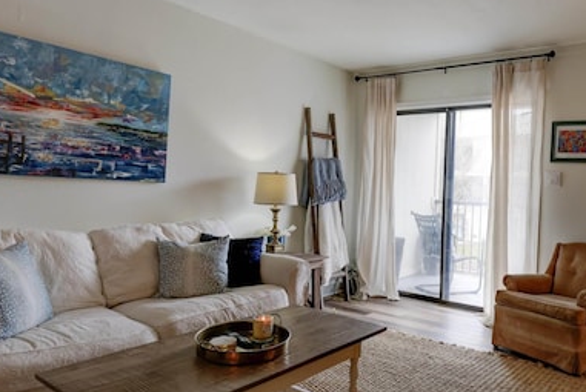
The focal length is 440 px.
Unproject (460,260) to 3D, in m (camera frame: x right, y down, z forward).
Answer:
(1.82, 0.70, 4.50)

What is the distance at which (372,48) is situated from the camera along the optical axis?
4.13 m

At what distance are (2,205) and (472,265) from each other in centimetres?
396

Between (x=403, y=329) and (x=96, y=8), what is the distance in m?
3.33

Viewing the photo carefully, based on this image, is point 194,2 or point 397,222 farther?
point 397,222

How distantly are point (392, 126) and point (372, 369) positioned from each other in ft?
8.86

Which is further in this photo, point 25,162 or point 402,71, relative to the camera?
point 402,71

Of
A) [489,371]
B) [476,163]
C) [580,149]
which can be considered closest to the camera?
[489,371]

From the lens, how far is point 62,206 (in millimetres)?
3139

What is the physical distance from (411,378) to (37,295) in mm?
2154

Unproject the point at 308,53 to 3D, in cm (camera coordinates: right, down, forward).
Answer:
(19, -144, 451)

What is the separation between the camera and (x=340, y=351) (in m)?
2.01

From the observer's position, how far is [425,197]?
4763 millimetres

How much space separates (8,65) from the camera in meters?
2.88

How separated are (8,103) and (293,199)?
6.51ft

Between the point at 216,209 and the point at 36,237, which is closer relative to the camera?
the point at 36,237

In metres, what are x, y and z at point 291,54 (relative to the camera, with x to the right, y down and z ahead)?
(0.02, -1.39, 4.44)

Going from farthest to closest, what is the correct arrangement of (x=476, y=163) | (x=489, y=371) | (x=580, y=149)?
1. (x=476, y=163)
2. (x=580, y=149)
3. (x=489, y=371)

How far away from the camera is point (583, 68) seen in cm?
343

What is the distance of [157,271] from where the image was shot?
3105 millimetres

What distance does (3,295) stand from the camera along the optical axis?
2282mm

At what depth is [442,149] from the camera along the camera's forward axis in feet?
14.9

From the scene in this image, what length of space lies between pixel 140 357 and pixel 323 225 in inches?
115
